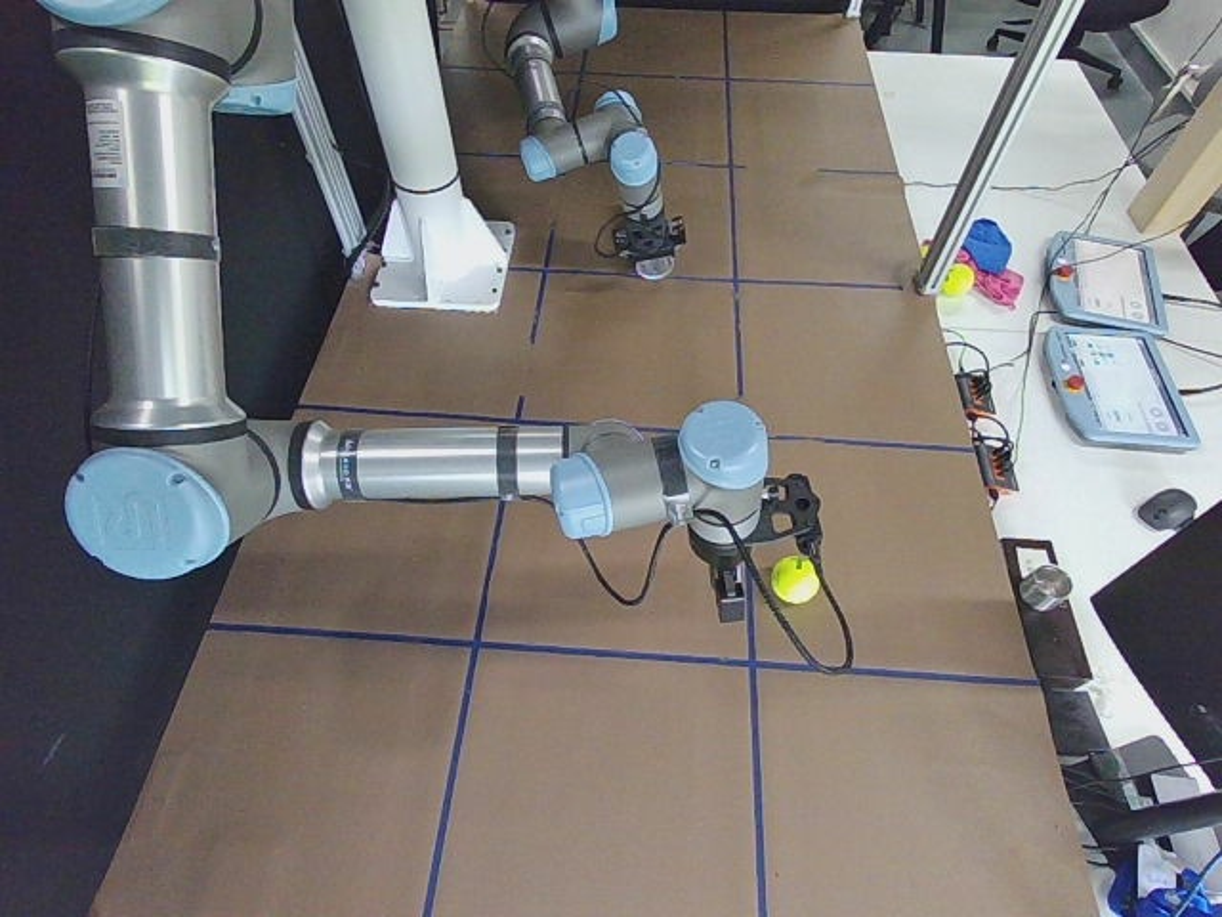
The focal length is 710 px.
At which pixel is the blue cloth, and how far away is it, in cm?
(988, 245), 166.1 cm
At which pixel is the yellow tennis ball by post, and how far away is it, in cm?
(959, 279), 154.7 cm
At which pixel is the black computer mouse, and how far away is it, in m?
(1171, 507), 1.251 m
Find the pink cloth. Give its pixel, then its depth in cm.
(1005, 287), 157.1 cm
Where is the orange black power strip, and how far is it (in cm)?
(995, 457), 128.6 cm
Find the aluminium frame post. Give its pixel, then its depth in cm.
(1043, 41), 103.1 cm
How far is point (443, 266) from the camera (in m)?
1.408
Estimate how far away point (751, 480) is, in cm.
60.9
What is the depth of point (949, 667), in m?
1.004
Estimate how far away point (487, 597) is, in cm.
106.2
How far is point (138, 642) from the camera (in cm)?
103.4
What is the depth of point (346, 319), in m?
1.392
